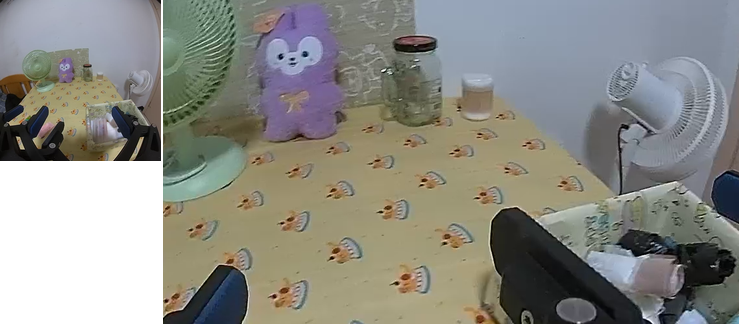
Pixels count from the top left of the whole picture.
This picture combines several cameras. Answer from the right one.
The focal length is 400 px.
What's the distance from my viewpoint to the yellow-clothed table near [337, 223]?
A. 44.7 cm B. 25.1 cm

A

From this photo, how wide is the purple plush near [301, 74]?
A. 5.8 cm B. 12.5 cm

B

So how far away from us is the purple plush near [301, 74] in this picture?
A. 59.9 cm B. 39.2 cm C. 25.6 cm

A

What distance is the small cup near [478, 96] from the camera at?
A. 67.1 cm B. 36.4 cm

A

